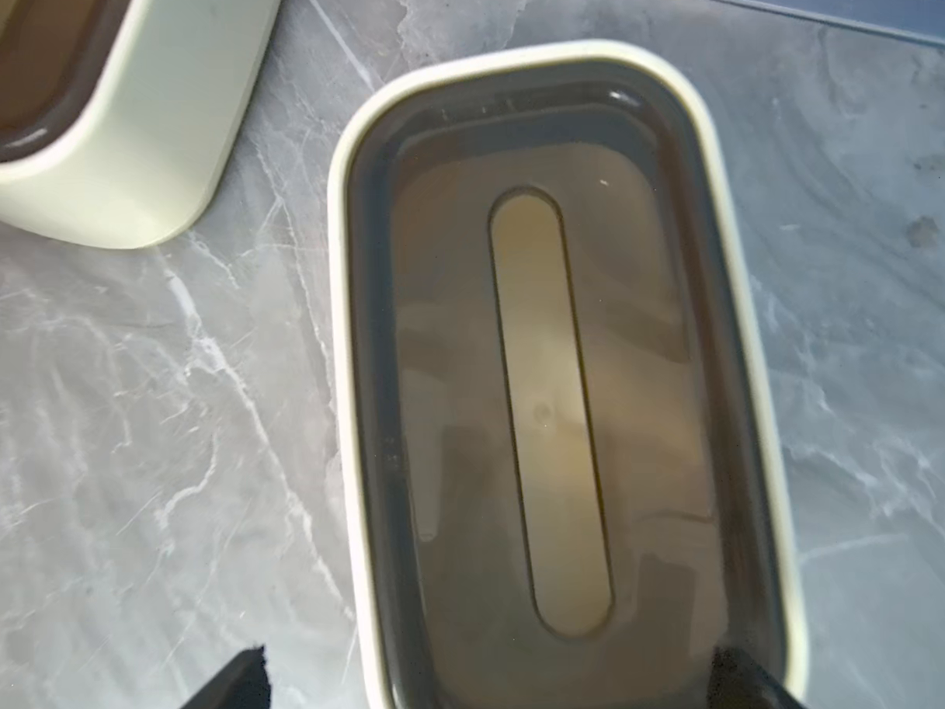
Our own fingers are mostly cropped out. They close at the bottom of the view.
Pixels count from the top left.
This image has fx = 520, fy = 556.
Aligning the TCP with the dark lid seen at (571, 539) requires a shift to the right.
